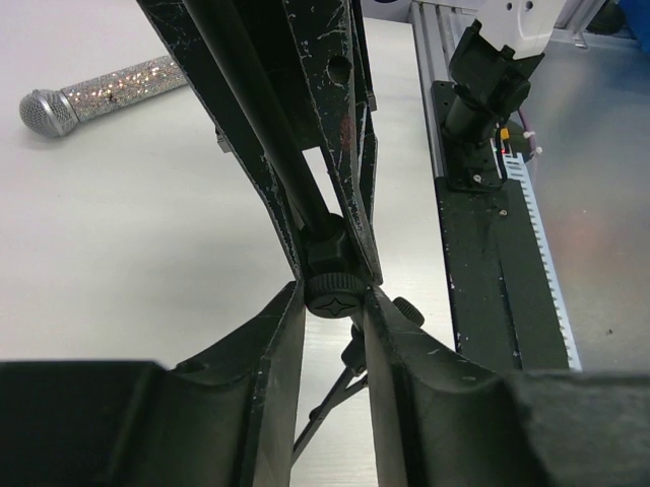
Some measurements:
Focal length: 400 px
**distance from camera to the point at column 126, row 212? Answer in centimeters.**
42.0

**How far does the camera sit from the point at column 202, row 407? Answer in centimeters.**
4.5

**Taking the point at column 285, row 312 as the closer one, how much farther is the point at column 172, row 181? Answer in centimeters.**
33.7

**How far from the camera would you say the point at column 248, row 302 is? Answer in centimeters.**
39.1

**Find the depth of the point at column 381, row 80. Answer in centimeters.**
58.0

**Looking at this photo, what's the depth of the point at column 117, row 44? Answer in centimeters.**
54.2

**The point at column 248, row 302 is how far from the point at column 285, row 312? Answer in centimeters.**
29.1

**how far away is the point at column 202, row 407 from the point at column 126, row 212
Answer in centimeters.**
42.9

